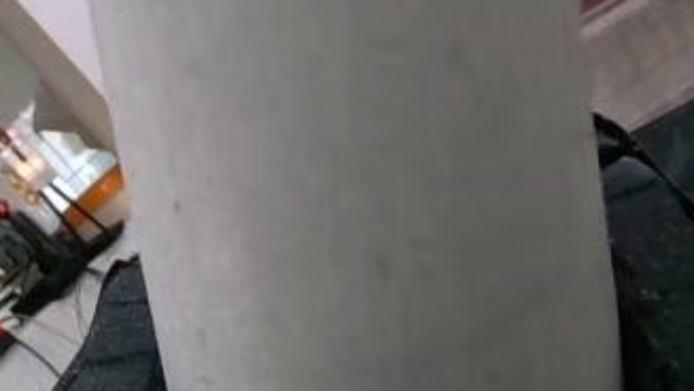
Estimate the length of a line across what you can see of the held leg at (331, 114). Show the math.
Physical span ≈ 3.4 cm
Opposite edges: (117, 145), (587, 78)
Span in the image = √((587 - 117)² + (145 - 78)²) = 475 px
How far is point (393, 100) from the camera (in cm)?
5.4
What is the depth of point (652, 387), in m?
0.061
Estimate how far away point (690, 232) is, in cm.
7.2
